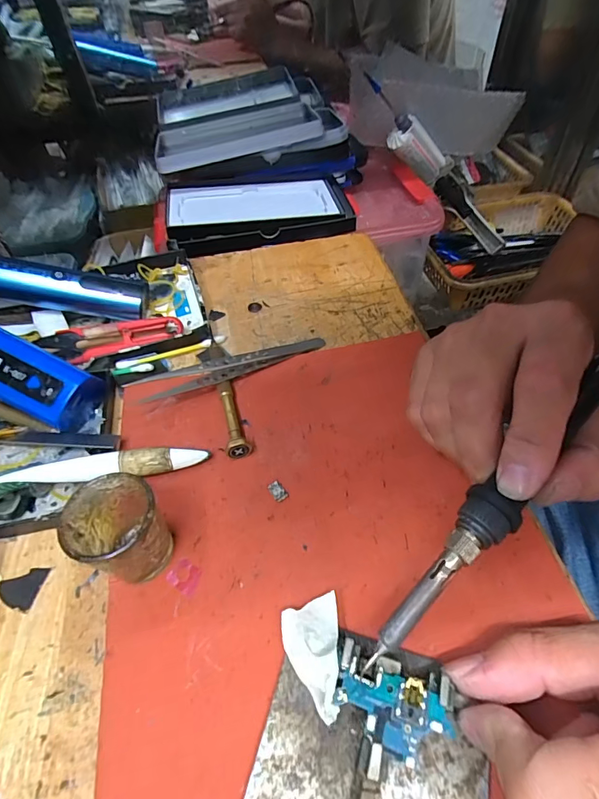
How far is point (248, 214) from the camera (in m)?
0.428
